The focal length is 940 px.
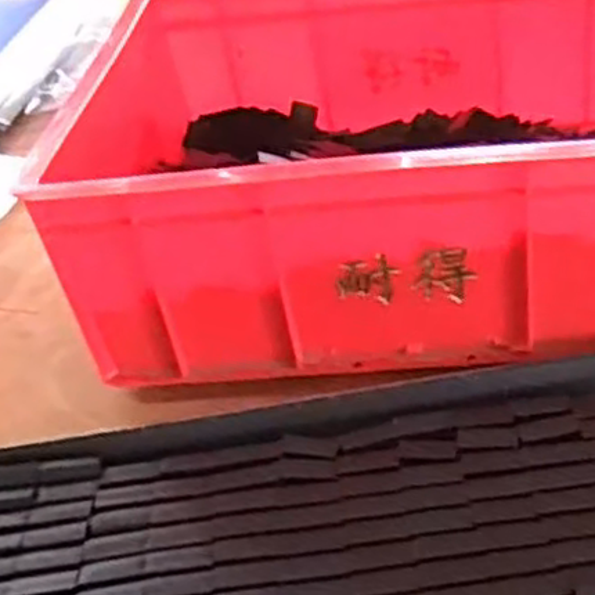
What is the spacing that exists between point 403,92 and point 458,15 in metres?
0.07

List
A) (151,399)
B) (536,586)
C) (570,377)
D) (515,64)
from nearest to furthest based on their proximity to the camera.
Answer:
(536,586) → (570,377) → (151,399) → (515,64)

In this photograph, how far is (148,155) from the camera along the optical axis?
26.92 inches

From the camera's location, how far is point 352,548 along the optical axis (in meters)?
0.46

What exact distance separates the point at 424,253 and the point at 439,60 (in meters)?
0.28

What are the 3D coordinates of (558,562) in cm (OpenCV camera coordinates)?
(12.2, 12.4, 43.0)

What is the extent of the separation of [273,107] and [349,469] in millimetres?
360

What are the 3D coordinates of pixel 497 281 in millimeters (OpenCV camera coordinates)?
(113, -9, 523)

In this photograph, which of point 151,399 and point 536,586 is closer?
point 536,586

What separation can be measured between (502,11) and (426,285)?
0.29m

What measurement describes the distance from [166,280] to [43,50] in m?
0.55

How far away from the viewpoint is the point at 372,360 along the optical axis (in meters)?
0.56

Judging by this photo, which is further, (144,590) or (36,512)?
(36,512)

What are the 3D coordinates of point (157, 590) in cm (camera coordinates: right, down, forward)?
(-6.6, 14.0, 46.2)

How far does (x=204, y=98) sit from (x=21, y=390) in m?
0.27

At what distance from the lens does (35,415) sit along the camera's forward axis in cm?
61.0

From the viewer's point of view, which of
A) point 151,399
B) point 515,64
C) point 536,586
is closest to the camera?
point 536,586

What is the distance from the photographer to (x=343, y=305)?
544mm

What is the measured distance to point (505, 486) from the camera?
1.549 feet

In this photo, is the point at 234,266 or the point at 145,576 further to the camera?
the point at 234,266

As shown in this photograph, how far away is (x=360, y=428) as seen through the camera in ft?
1.72

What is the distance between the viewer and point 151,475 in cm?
52.6

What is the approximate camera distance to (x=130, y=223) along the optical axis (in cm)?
51.9
